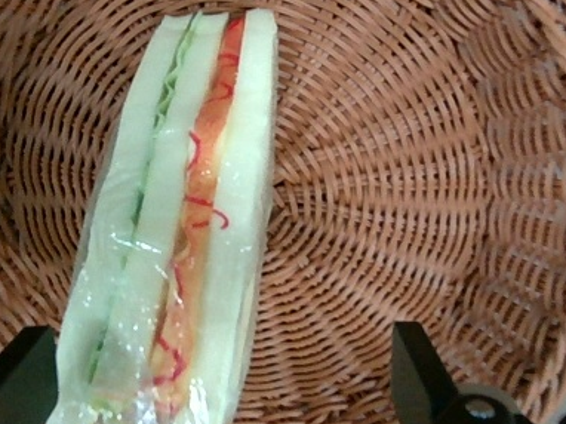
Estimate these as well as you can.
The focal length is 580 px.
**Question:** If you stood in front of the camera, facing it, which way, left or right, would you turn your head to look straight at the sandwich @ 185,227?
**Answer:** right

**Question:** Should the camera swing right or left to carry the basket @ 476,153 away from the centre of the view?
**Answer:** left

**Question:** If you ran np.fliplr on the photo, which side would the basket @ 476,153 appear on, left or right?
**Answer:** left

